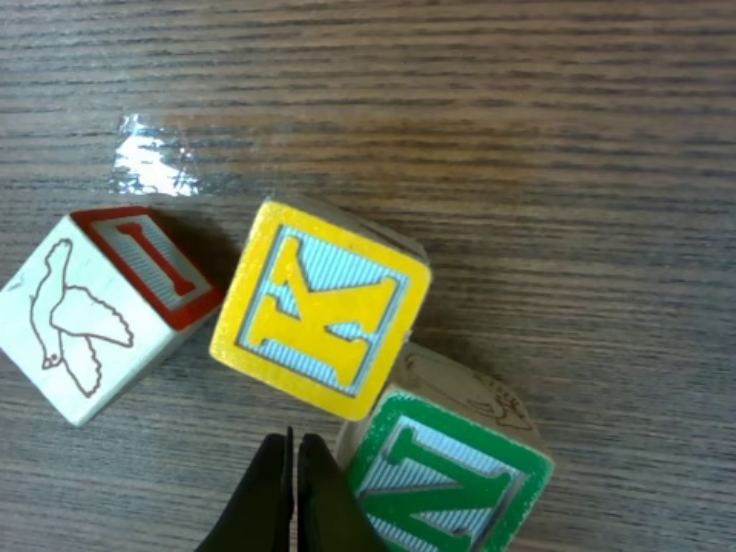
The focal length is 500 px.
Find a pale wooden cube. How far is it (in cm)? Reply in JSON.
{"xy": [106, 299], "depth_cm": 8.9}
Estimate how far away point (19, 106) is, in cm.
11.8
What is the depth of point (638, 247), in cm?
9.8
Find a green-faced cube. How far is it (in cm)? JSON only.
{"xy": [443, 457], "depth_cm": 8.1}
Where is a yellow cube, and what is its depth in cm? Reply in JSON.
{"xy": [327, 290], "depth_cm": 8.0}
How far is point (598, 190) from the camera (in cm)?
9.7
